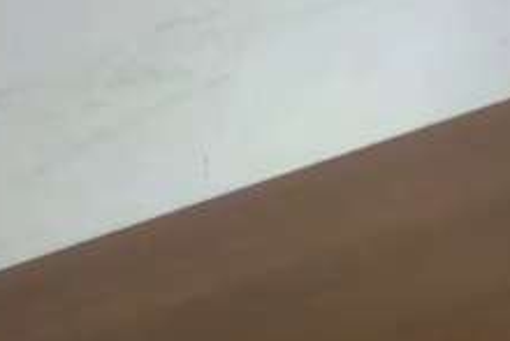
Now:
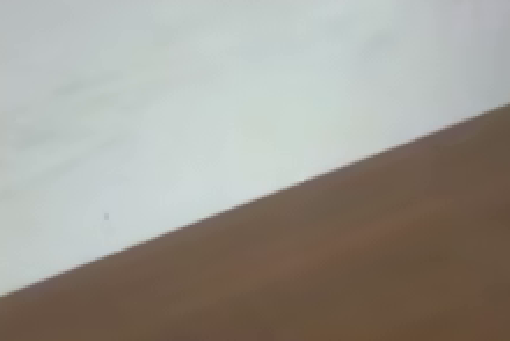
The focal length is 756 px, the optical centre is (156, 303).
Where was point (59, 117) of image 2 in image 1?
[163, 54]
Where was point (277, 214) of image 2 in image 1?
[386, 163]
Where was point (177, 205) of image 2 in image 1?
[280, 151]
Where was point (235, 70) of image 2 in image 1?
[350, 9]
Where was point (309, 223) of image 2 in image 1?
[422, 173]
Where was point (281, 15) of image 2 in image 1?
out of view
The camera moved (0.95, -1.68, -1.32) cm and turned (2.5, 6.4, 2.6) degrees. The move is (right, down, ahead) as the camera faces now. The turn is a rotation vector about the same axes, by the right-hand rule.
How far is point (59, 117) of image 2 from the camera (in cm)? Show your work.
Match in image 1: (163, 54)
Lens distortion: small
Without the rotation = (163, 54) rotated by (-2.5, -6.4, -2.6) degrees = (68, 91)
Parallax in y = 91 - 117 = -26 px
Pixels from centre = 91 - 303 = -212 px
Depth = (focal length * move down - pixels from centre * move ahead) / parallax = (756 * (-1.68) - (-212) * (-1.32)) / (-26) = (-1270.08 - 279.84) / (-26) = -1549.92 / (-26) = 59.6 cm
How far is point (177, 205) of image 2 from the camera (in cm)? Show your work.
Match in image 1: (280, 151)
Lens distortion: small
Without the rotation = (280, 151) rotated by (-2.5, -6.4, -2.6) degrees = (188, 183)
Parallax in y = 183 - 205 = -22 px
Pixels from centre = 183 - 303 = -120 px
Depth = (focal length * move down - pixels from centre * move ahead) / parallax = (756 * (-1.68) - (-120) * (-1.32)) / (-22) = (-1270.08 - 158.4) / (-22) = -1428.48 / (-22) = 64.9 cm
